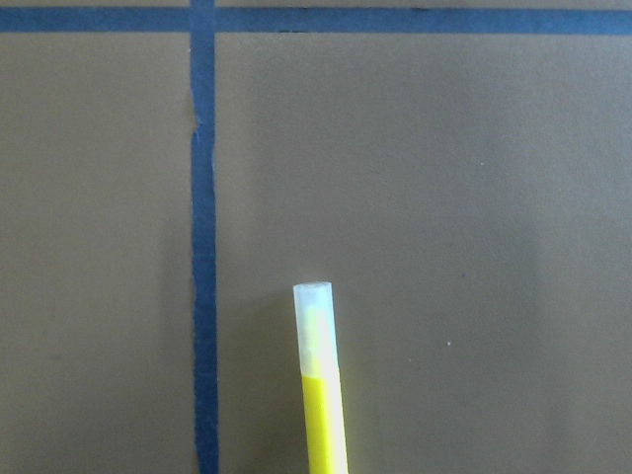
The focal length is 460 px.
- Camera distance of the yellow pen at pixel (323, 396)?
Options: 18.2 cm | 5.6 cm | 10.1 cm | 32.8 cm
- 18.2 cm
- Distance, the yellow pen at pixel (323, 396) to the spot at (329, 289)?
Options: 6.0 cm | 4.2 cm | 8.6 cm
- 4.2 cm
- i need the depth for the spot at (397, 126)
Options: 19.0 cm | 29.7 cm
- 19.0 cm
